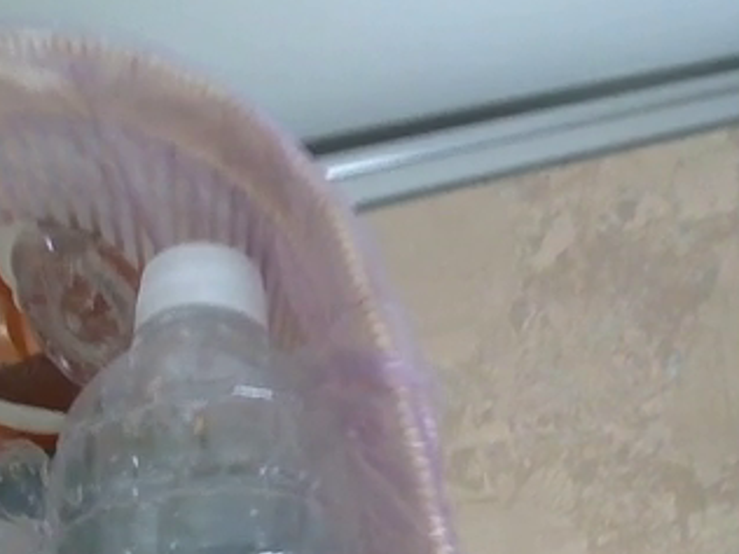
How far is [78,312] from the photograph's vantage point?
0.817ft

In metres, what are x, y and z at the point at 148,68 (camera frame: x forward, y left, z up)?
(0.213, 0.050, 0.046)

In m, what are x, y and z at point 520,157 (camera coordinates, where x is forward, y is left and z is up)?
(0.617, -0.101, 0.078)

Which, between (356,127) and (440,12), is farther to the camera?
(356,127)

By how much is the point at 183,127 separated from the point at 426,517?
0.110 metres

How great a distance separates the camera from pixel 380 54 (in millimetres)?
620

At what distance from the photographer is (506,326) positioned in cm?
54.3

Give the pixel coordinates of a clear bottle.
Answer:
(202, 506)

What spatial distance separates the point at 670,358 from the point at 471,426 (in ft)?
0.445

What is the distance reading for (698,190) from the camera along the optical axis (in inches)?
24.39

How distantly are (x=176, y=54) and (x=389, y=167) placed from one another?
0.484 ft

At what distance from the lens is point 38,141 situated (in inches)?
8.99

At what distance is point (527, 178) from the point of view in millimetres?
605

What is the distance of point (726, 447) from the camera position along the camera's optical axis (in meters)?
0.517

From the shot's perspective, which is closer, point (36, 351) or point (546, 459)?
point (36, 351)

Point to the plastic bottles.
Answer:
(50, 529)

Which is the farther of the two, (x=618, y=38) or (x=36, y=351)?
(x=618, y=38)

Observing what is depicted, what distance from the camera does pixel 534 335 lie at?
1.776 ft

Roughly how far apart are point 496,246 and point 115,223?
354 mm
